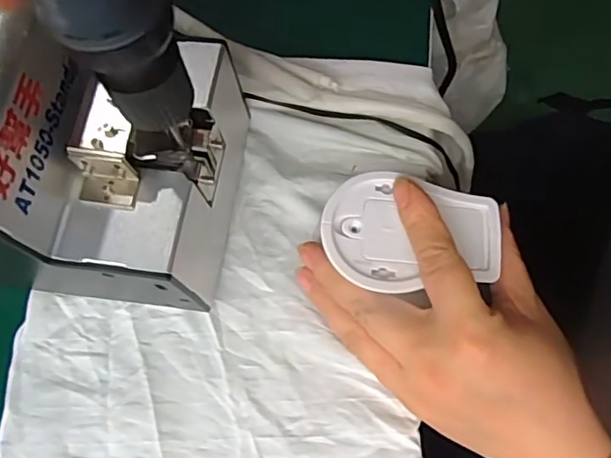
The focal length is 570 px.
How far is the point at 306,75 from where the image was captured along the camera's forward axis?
357mm

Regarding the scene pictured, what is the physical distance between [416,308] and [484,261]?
0.140 feet

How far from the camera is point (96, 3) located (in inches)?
6.74

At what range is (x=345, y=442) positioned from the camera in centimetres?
29.6

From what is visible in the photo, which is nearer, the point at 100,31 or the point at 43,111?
the point at 100,31

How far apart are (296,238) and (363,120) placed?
0.281 ft

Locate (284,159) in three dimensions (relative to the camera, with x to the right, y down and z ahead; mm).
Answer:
(-13, -42, 348)

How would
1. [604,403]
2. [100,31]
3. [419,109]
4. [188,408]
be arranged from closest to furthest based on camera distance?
[100,31]
[188,408]
[419,109]
[604,403]

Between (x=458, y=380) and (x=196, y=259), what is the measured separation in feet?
0.538

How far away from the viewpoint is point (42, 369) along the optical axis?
12.67 inches

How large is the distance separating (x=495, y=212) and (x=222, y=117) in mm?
173

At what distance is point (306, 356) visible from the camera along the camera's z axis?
31.2 cm

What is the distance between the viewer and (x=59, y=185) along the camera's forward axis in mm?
272

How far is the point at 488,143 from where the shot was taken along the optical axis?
0.624m

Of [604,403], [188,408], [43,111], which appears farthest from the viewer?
[604,403]

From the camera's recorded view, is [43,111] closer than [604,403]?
Yes

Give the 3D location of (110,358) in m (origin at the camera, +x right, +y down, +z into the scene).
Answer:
(-0.109, 0.072, 0.321)

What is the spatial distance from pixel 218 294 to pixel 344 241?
0.092 metres

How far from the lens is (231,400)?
0.307 meters

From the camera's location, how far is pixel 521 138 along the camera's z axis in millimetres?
618

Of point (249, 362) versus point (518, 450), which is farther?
point (249, 362)

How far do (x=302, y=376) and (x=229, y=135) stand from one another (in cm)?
15.1

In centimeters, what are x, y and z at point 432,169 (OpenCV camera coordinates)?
(7.8, -3.7, 34.5)
